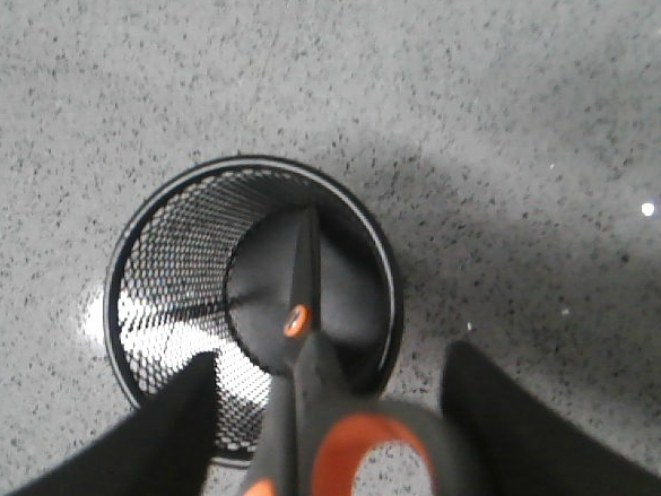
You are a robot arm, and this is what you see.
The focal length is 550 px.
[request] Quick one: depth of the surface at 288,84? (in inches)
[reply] 10 inches
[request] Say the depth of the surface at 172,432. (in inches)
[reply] 3 inches
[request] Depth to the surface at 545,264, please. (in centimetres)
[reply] 24 centimetres
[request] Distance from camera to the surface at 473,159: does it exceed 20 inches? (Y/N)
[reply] N
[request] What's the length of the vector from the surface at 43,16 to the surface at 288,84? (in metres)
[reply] 0.13 metres
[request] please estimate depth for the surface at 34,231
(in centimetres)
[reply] 28 centimetres
